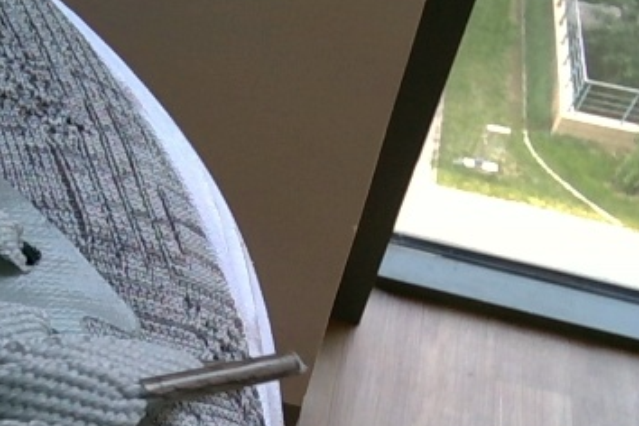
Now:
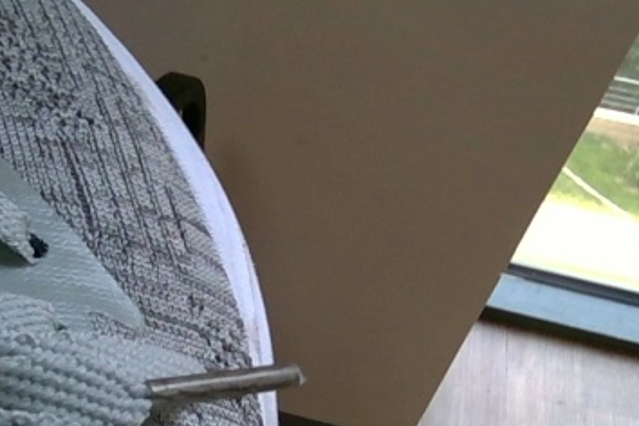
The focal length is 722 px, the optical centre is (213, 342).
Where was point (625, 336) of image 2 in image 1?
[534, 312]
